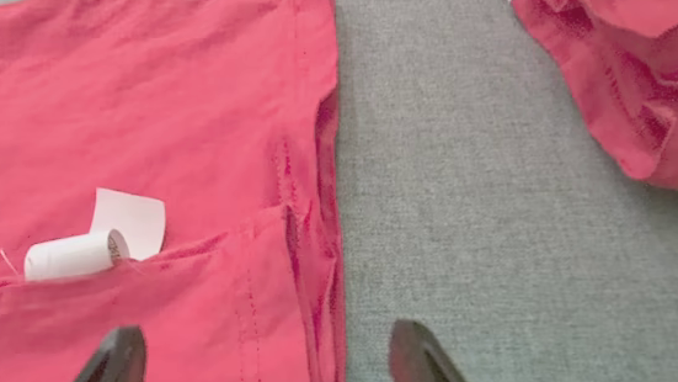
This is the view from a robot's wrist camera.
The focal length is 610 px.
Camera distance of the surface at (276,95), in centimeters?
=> 22.6 centimeters
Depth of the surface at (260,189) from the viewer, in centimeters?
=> 19.1 centimeters
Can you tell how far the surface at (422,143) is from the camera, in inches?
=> 8.3 inches
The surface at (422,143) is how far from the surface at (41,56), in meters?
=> 0.160 meters
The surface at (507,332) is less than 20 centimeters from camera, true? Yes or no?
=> Yes
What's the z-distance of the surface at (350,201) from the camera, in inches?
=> 7.7 inches
